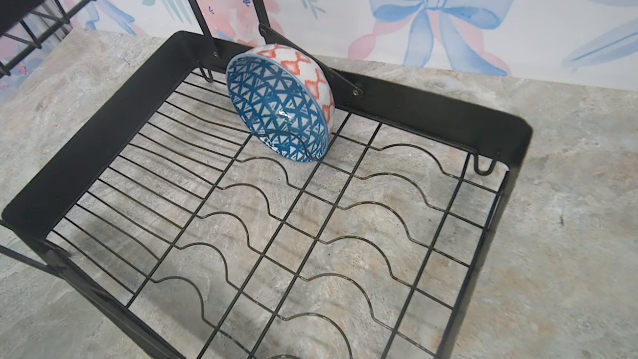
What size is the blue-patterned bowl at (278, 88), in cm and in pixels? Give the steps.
Physical size ≈ 11.2 cm
Edge pixels: (258, 47), (311, 161)
Size in pixels = √((311 - 258)² + (161 - 47)²) = 126 px
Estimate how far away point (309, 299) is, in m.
0.290
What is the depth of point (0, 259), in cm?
39.3
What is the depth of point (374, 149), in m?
0.326
